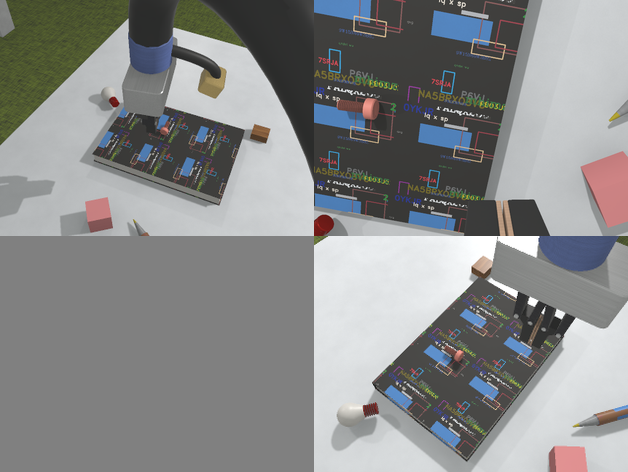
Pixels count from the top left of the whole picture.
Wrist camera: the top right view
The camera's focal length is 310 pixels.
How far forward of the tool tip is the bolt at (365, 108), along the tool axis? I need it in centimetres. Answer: 11.3
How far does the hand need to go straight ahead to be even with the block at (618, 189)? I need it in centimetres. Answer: 10.0
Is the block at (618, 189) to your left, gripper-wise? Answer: No
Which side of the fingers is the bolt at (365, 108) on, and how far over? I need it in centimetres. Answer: 8.5 to the left
